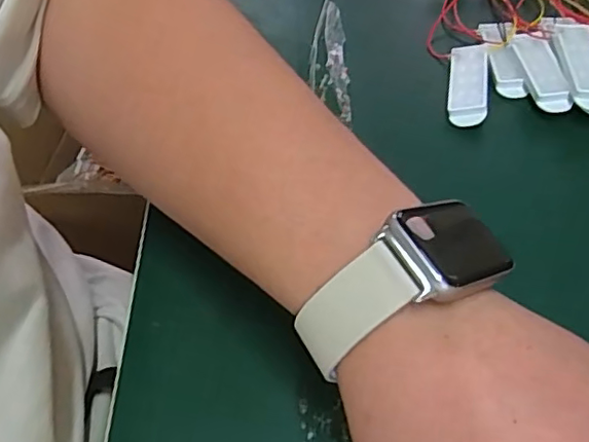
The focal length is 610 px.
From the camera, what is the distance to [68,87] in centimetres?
25.1

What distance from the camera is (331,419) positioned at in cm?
22.9

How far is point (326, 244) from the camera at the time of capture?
0.185 metres

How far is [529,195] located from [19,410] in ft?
0.765

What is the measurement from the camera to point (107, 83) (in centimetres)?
23.3

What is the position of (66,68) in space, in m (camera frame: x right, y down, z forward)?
(-0.090, -0.060, 0.244)

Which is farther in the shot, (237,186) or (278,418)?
(278,418)

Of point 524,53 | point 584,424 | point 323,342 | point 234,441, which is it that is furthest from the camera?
point 524,53

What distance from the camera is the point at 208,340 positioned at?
0.256 meters

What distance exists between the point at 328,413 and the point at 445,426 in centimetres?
8.1

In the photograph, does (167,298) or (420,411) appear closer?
(420,411)

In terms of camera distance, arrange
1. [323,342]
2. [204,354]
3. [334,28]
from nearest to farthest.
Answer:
[323,342] < [204,354] < [334,28]

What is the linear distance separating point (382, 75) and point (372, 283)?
0.873 feet

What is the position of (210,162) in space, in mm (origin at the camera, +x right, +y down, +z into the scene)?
(-29, -20, 209)

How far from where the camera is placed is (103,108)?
24.2 cm

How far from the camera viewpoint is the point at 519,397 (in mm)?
155

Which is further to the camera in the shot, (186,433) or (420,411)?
(186,433)

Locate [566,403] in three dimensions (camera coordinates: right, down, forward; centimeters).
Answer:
(7.1, 4.8, 15.5)

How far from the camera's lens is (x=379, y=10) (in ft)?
1.347

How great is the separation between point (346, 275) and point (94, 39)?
0.134 m

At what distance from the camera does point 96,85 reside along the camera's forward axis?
9.34 inches

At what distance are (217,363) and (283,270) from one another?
7.6 centimetres

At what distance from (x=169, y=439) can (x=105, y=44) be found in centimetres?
15.0
